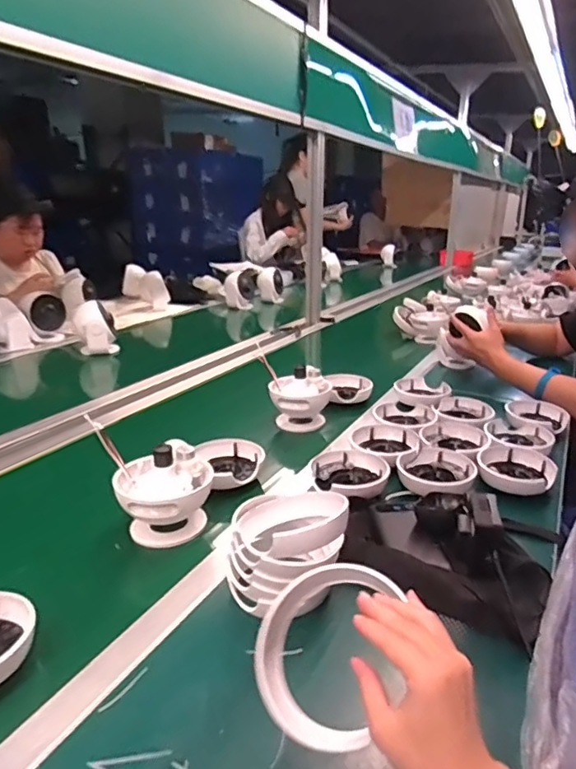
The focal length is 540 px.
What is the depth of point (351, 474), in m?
0.787
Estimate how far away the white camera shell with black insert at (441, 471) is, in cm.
82.9
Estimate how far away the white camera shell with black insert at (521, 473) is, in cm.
85.0
